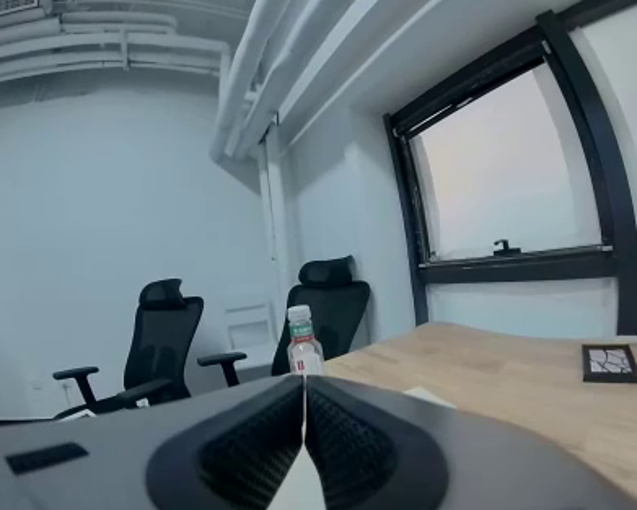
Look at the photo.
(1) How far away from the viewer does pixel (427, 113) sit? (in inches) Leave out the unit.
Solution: 43
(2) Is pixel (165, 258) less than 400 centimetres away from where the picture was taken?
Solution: yes
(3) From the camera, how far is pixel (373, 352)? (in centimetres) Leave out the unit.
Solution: 69
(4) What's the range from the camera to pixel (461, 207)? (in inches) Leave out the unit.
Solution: 42
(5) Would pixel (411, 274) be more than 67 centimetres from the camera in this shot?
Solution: yes
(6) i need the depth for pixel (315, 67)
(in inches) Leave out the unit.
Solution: 45
